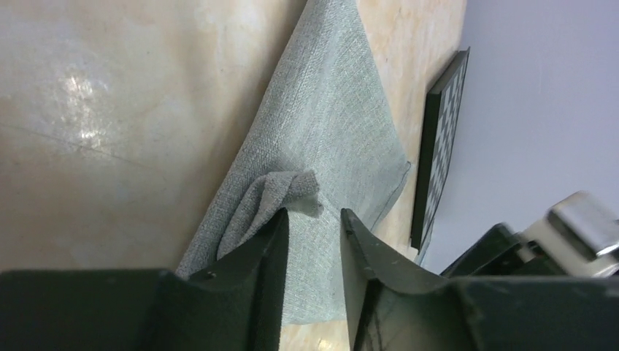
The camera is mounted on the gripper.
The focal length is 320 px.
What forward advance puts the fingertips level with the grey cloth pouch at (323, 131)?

Approx. 5.6 cm

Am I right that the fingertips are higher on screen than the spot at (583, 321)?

Yes

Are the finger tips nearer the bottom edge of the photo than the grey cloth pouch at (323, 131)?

Yes

